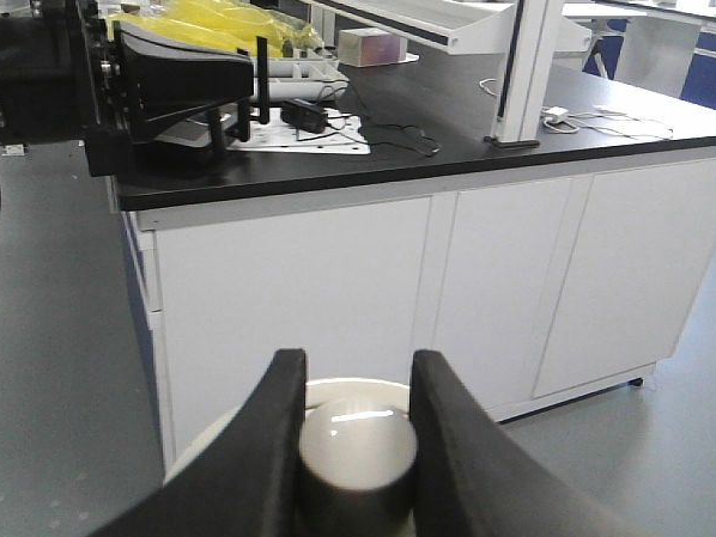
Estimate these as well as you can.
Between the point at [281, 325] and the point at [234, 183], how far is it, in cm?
approx. 31.2 cm
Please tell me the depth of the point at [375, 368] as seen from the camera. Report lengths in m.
approx. 1.285 m
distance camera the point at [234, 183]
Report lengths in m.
approx. 0.926 m
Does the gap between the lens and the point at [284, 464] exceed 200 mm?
no
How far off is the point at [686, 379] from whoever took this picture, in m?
approx. 1.840 m
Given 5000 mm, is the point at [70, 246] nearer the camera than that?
yes
